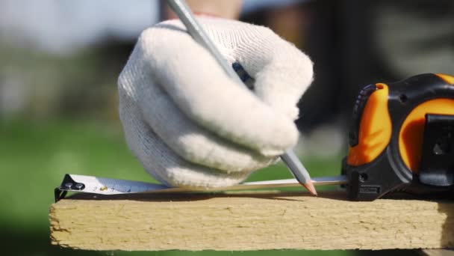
Question: What's the camera's distance to the white work glove?
a. 373 millimeters b. 245 millimeters c. 568 millimeters
Answer: a

Question: What's the camera's distance to the spot at (210, 212)?
a. 424 millimeters b. 299 millimeters
Answer: a

Question: What's the camera's distance to the spot at (404, 148)?
a. 217 millimeters b. 310 millimeters c. 444 millimeters d. 151 millimeters
Answer: c

Question: What's the camera's distance to the spot at (351, 178)?
a. 306 millimeters b. 210 millimeters c. 144 millimeters d. 445 millimeters
Answer: d

Question: What's the camera's distance to the spot at (221, 214)?
a. 424 millimeters b. 230 millimeters
Answer: a

Question: What is the direct line distance between the white work glove located at (210, 103) and the spot at (221, 214)?
a. 82 millimeters b. 131 millimeters
Answer: a

Question: What's the as-the-crow-flies distance from the spot at (210, 212) to the spot at (351, 178)?
a. 44 millimeters b. 91 millimeters c. 21 millimeters
Answer: b

